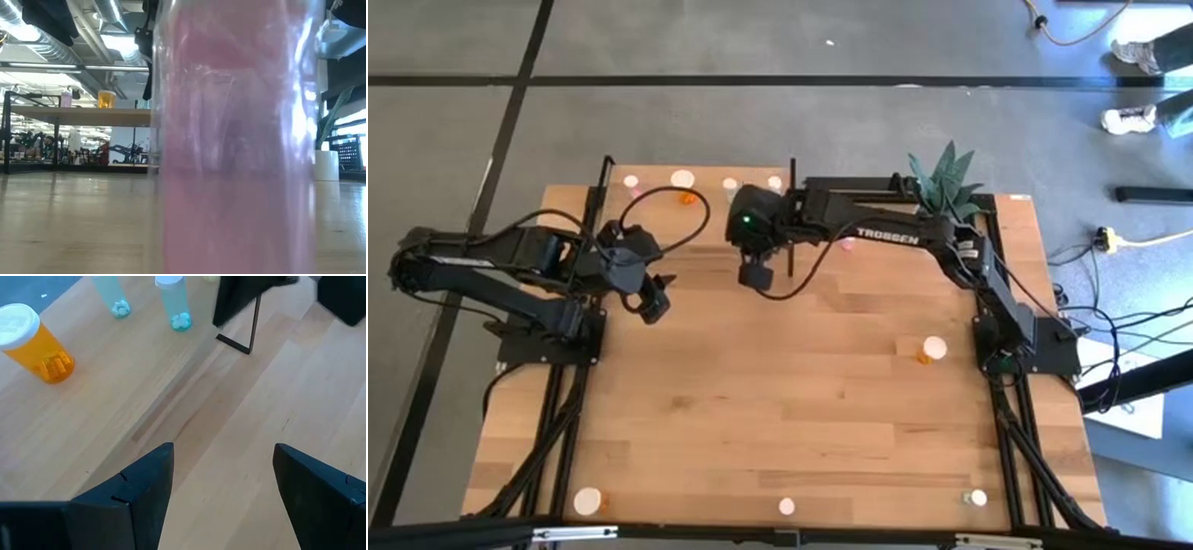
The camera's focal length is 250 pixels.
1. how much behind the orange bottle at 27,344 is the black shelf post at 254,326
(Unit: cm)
13.9
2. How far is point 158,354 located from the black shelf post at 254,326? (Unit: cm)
17.8
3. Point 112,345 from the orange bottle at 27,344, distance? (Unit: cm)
8.0
